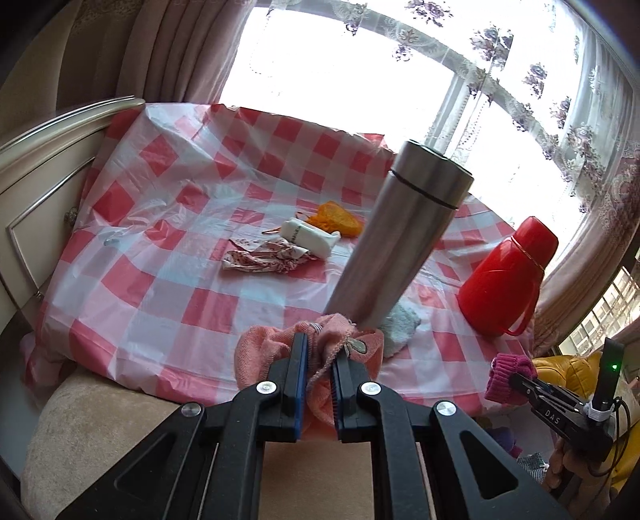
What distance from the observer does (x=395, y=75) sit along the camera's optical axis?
530 millimetres

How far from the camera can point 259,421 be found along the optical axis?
2.57 inches

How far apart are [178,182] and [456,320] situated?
539 mm

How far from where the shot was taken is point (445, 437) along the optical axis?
0.166 feet

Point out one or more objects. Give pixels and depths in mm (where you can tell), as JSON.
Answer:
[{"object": "white sock", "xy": [312, 236], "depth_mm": 368}, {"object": "pink towel", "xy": [272, 352], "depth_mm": 111}, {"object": "cabinet", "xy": [36, 180]}, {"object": "orange mesh pouch", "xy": [336, 218]}, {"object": "floral cloth", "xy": [264, 256], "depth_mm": 332}]

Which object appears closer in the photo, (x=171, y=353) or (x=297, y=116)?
(x=171, y=353)

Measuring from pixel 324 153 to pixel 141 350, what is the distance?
582mm

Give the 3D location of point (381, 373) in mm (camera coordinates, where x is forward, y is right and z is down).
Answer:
(259, 75, 110)

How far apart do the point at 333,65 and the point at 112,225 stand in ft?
2.219

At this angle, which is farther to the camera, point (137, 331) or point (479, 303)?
point (479, 303)

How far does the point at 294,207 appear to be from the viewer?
1.659 feet

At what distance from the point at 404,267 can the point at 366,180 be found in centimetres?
50.2

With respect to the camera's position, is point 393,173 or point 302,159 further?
point 302,159

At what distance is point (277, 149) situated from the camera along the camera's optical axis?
0.547 metres

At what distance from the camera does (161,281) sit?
25.8cm

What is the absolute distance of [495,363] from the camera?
243 millimetres

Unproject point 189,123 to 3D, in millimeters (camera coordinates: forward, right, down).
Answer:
(369, -246, -299)

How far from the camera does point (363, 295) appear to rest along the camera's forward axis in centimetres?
21.5
